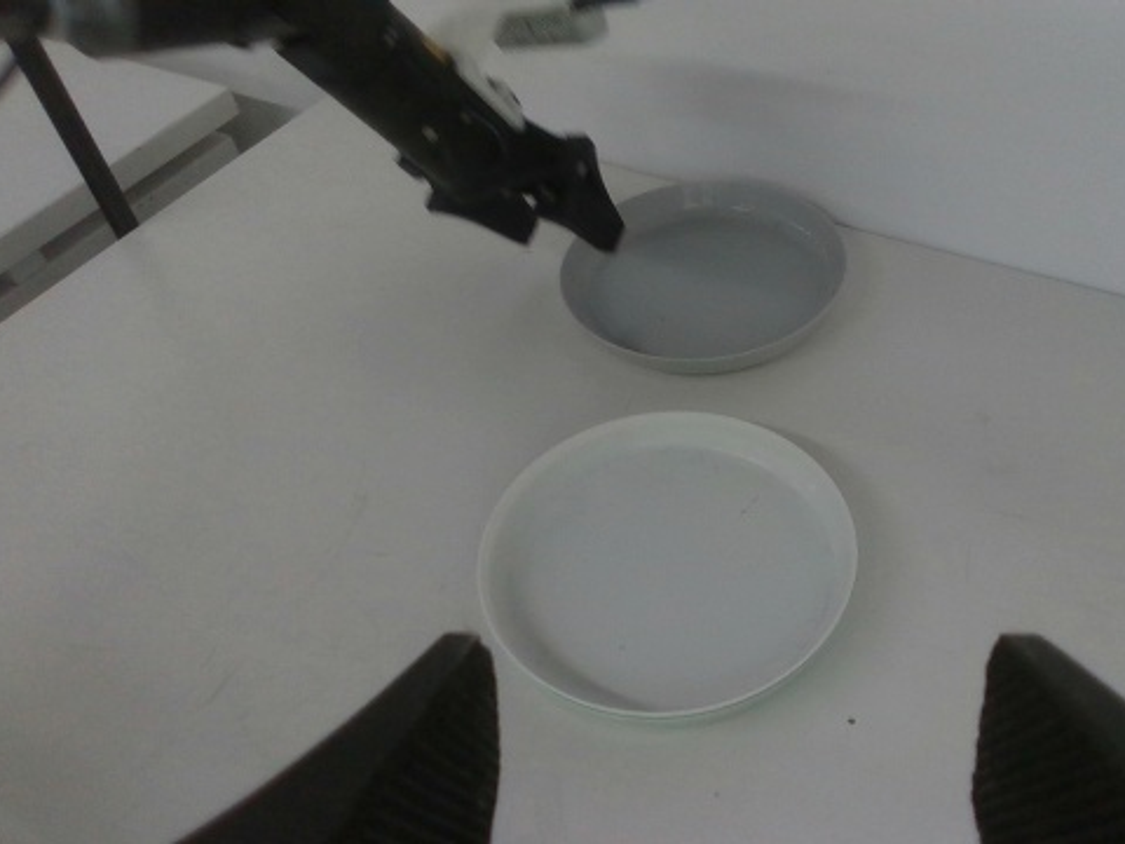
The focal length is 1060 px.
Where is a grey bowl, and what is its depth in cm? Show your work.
Location: (713, 291)
Edges: (562, 292), (845, 263)
Apparent span = √((845 - 562)² + (292 - 263)²) = 284 px
Real span ≈ 18.4 cm
Depth = focal length × real span / apparent span = 1060 × 18.4 / 284 = 68.7 cm
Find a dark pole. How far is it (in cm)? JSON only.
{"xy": [36, 66], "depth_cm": 69.0}
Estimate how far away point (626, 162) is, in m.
0.810
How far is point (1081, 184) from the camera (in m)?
0.628
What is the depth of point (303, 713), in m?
0.495
